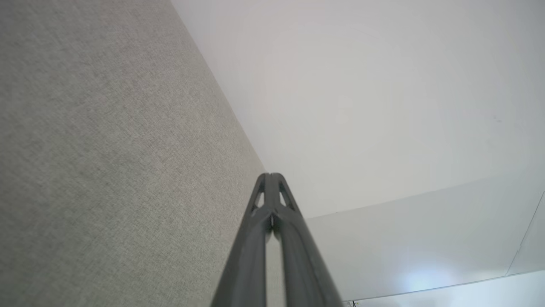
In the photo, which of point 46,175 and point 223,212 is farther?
point 223,212

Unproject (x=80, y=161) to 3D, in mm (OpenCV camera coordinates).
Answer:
(-123, 9, 134)

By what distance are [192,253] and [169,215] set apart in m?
0.044

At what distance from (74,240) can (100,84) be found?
11.4 cm

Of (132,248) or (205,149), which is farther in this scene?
(205,149)

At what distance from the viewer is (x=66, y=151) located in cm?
12.8

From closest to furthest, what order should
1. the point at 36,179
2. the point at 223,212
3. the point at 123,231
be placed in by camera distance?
the point at 36,179 < the point at 123,231 < the point at 223,212

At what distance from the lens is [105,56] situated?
17.1 centimetres

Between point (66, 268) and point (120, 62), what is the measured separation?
0.162 meters

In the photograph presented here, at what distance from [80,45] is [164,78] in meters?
0.082

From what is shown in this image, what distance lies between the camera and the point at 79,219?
0.126 metres

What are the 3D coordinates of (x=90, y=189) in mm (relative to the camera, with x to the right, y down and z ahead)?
(-118, 28, 135)

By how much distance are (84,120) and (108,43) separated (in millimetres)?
81

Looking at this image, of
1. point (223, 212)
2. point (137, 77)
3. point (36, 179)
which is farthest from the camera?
point (223, 212)

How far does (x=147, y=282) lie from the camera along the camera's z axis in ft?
0.498

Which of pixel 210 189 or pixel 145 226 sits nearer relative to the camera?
pixel 145 226

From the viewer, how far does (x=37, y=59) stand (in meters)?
0.125

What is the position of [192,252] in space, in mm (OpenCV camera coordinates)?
(-71, 99, 195)

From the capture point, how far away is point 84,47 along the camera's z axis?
0.515 ft

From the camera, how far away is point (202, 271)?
200mm

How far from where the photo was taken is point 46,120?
12.2 centimetres

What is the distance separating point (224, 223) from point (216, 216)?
0.051ft

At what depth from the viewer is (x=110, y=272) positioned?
133mm
